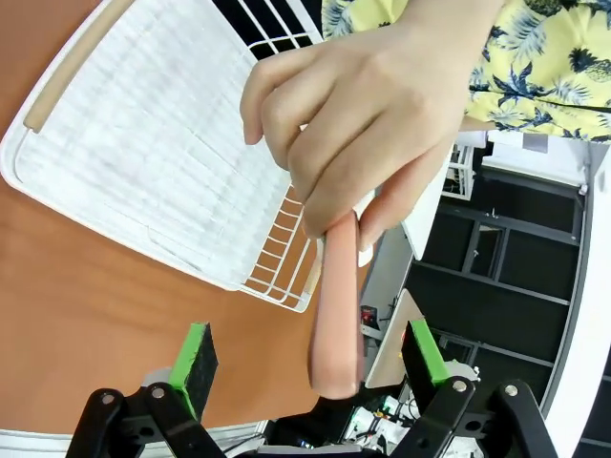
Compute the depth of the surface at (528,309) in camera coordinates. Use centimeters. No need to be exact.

412

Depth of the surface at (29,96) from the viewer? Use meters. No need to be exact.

0.23

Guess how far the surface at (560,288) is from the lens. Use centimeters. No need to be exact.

395

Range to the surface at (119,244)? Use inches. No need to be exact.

14

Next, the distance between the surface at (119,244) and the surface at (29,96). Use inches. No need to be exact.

8

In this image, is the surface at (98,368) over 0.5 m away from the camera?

no

